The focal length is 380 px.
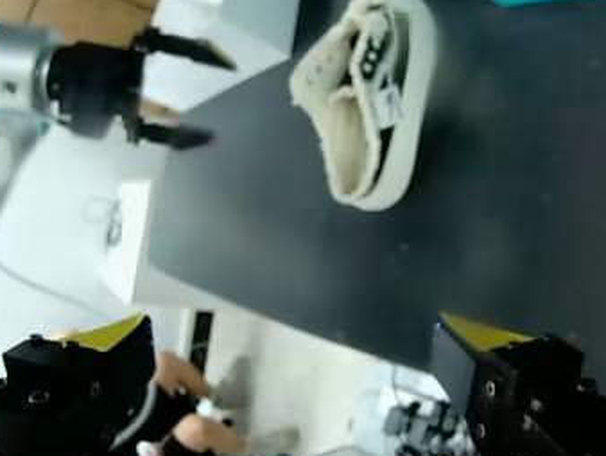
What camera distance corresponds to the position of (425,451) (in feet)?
2.87

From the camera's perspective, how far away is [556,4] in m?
0.26

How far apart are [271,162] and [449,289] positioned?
1.046 feet

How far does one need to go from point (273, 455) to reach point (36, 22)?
2.05 metres

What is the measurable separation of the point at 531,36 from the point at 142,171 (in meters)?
1.63

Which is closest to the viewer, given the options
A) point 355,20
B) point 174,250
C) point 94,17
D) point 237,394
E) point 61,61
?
point 61,61

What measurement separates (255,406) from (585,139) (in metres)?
1.66

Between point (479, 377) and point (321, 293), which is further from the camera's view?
point (321, 293)

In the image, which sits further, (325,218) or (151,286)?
(151,286)

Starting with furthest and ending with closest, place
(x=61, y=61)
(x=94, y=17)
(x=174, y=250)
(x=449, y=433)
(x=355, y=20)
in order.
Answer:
(x=94, y=17)
(x=449, y=433)
(x=174, y=250)
(x=355, y=20)
(x=61, y=61)

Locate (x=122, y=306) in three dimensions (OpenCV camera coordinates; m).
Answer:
(-0.829, 0.379, 1.602)

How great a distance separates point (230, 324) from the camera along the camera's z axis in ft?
5.91

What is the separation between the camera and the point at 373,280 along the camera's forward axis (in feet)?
1.24

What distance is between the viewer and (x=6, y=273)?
1.21m

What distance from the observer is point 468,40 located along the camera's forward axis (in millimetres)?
331

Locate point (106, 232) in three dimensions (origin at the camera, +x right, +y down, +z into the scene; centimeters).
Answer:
(-86.2, 3.7, 151.8)

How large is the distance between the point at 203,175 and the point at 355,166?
38.7cm

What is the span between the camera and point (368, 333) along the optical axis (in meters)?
0.37

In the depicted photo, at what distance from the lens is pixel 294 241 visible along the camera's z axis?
47.3 cm

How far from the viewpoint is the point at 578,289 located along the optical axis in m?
0.23

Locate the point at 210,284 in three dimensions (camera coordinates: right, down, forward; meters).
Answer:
(-0.148, 0.093, 0.599)

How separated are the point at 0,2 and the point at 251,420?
82.82 inches

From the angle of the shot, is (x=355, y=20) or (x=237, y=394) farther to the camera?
(x=237, y=394)
